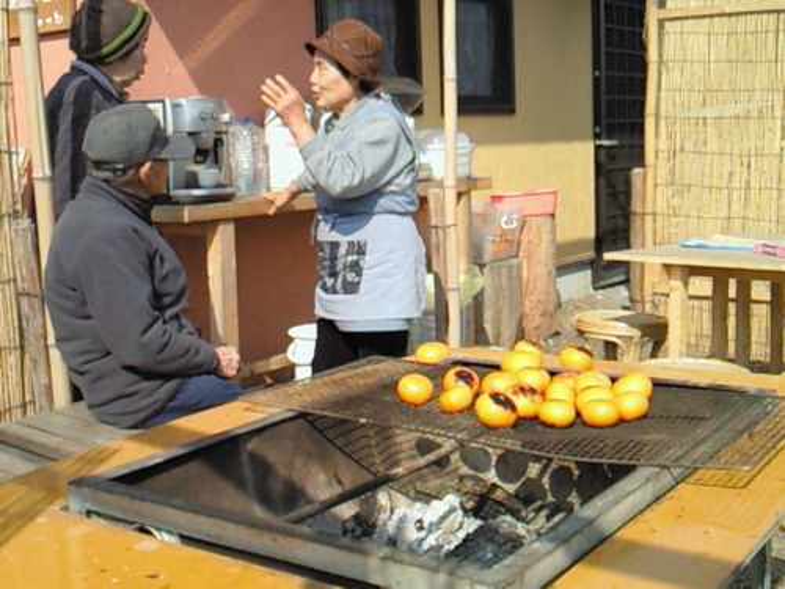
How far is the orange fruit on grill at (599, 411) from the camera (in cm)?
235.5
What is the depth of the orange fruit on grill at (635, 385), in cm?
252.0
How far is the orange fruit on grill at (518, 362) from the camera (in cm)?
288.0
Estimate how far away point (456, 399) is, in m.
2.506
